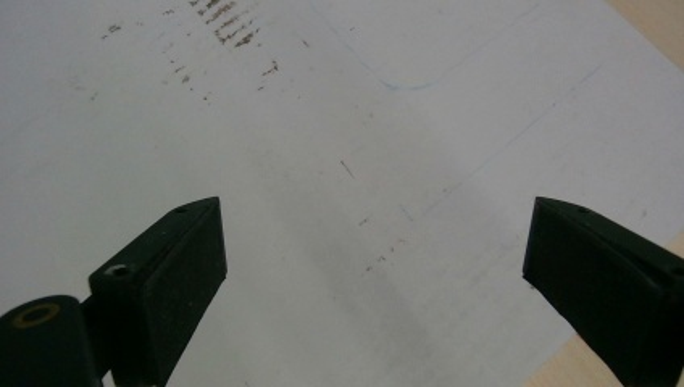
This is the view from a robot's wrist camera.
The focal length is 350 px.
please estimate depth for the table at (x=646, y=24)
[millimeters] 288 mm
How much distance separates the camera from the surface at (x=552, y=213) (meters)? 0.083 m
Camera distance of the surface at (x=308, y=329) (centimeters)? 22.4 cm
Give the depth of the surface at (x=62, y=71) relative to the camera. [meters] 0.263 m
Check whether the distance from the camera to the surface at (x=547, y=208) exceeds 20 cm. no
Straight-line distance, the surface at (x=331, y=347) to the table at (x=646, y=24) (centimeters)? 35.6 cm
